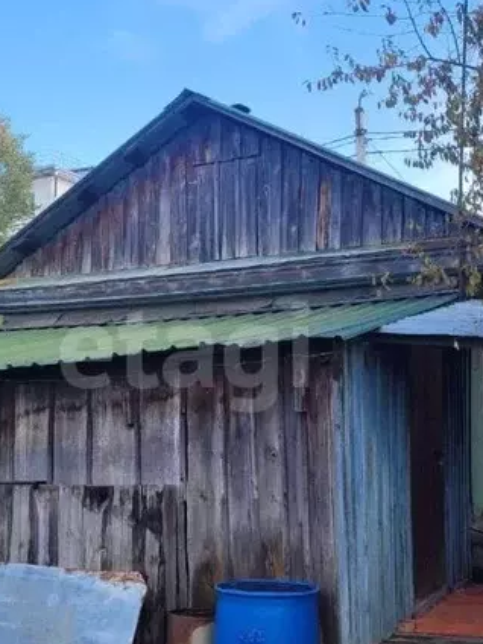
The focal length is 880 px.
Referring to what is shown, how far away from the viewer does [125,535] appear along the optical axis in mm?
6550

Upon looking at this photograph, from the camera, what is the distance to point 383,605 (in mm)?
6898

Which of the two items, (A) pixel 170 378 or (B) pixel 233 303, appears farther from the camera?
(B) pixel 233 303

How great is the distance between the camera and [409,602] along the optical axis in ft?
24.9

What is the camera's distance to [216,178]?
10.3m

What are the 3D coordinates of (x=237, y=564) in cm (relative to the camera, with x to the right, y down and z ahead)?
(-3, 179, 641)

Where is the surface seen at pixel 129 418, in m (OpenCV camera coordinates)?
(-0.90, 0.78, 7.03)

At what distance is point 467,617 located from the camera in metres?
7.71

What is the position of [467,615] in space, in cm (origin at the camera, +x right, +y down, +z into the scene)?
(199, 260, 778)

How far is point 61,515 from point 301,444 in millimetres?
1961

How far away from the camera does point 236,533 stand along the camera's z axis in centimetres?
646

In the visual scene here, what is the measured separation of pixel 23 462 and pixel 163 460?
141cm

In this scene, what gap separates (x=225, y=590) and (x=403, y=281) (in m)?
4.21

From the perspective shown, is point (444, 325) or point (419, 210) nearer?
point (444, 325)

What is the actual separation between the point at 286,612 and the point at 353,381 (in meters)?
1.90

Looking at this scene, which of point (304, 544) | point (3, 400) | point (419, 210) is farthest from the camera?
point (419, 210)

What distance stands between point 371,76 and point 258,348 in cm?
211

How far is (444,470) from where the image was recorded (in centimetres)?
920

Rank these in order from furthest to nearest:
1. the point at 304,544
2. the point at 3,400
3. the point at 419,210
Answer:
the point at 419,210, the point at 3,400, the point at 304,544

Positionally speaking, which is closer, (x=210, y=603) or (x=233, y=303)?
(x=210, y=603)

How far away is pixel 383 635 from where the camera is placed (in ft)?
22.5

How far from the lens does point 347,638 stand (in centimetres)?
615

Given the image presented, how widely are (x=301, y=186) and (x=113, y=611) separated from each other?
17.8ft
